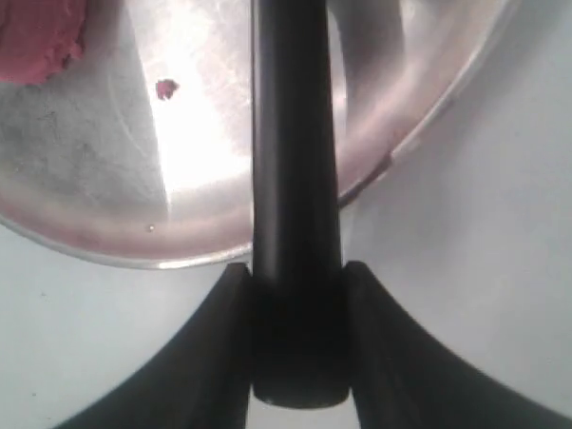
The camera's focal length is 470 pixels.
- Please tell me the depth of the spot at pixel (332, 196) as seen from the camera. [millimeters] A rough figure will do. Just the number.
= 114
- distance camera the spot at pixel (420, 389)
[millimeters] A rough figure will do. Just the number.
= 68
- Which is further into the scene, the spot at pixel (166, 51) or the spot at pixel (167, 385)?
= spot at pixel (166, 51)
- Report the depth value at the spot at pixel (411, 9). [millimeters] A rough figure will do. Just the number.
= 124
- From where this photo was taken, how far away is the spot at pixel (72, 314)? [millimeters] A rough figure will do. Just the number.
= 212
